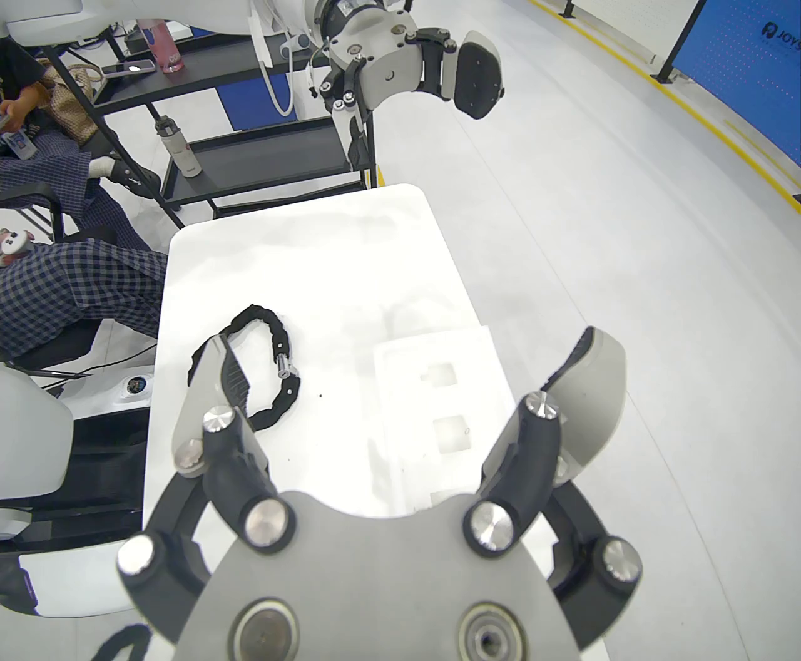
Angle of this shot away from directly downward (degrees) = 24
